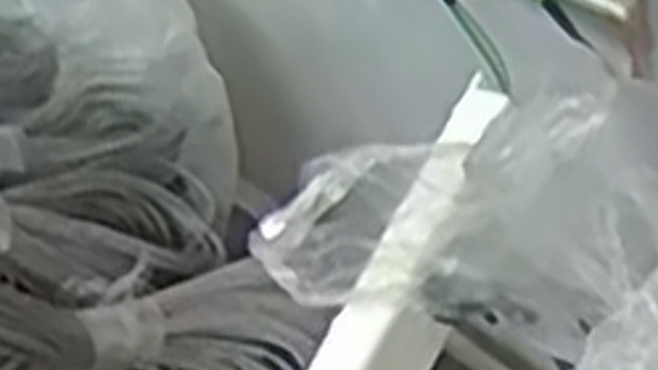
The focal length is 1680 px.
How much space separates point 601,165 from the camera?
0.611 metres

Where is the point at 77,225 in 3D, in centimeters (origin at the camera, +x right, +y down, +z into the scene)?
(-11.2, 1.9, 76.9)

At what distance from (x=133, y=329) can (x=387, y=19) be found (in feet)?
0.905

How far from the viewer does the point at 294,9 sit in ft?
3.391

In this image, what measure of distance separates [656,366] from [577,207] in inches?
2.53

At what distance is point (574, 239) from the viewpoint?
0.612m

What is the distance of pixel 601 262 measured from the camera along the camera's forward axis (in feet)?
1.998

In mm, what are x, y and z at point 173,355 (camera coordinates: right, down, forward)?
(-69, 76, 761)

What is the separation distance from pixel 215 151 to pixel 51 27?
0.109 m

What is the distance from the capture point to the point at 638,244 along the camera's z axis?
61.8 cm

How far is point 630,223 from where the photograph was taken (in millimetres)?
615

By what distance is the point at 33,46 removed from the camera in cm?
89.9

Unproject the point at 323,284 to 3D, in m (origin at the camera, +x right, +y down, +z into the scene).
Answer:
(-0.002, 0.042, 0.717)

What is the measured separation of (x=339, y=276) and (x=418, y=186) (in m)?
0.051

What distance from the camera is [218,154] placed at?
3.071 feet

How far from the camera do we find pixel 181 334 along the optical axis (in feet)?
2.489
